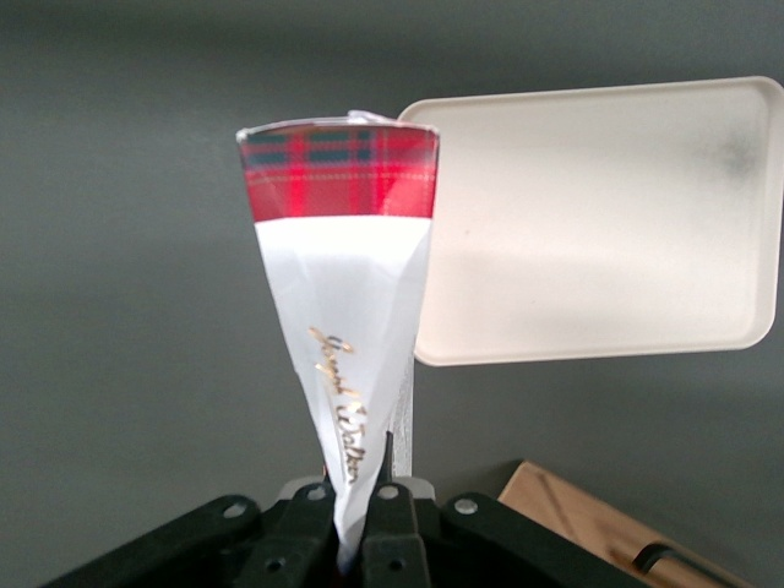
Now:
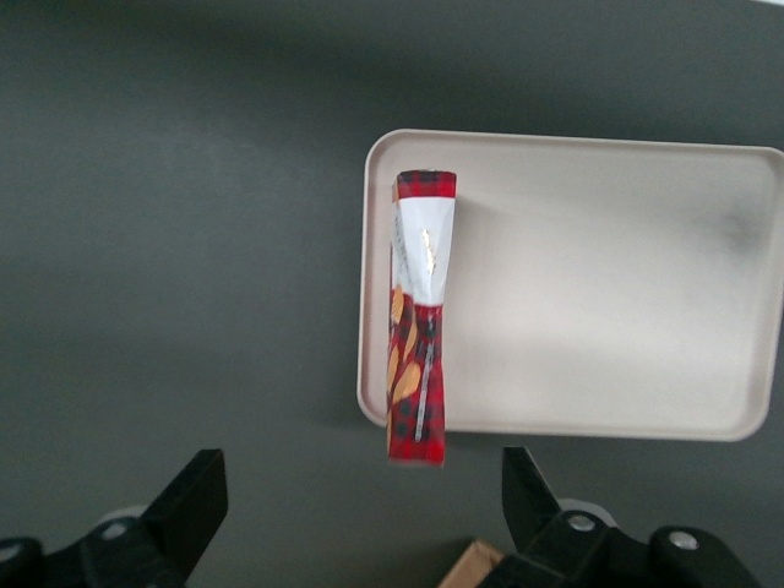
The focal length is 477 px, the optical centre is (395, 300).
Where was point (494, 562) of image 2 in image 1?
[541, 475]
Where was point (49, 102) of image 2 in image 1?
[113, 117]
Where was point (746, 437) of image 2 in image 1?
[756, 343]
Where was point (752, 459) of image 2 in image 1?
[766, 363]
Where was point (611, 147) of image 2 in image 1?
[611, 95]
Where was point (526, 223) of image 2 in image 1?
[540, 173]
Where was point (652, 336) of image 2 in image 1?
[664, 262]
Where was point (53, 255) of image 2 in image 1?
[131, 250]
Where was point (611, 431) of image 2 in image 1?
[635, 351]
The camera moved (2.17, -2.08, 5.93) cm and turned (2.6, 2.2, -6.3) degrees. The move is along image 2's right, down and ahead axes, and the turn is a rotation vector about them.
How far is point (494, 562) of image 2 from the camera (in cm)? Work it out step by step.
In image 1: (541, 475)
Lens distortion: small
Without the rotation = (541, 475) rotated by (-2.6, -2.2, 6.3) degrees = (502, 512)
Parallax in y = 512 - 562 = -50 px
Pixels from centre = 512 - 300 = 212 px
Depth = (focal length · move down - pixels from centre · move ahead) / parallax = (477 · (-2.08) - 212 · 5.93) / (-50) = (-992.16 - 1257.16) / (-50) = -2249.32 / (-50) = 45.0 cm
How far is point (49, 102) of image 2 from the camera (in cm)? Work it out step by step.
In image 1: (113, 117)
Lens distortion: small
Without the rotation = (113, 117) rotated by (-2.6, -2.2, 6.3) degrees = (114, 107)
Parallax in x = 114 - 49 = 65 px
Pixels from centre = 114 - 395 = -281 px
Depth = (focal length · move right - pixels from centre · move ahead) / parallax = (477 · 2.17 - (-281) · 5.93) / 65 = (1035.09 - (-1666.33)) / 65 = 2701.42 / 65 = 41.6 cm
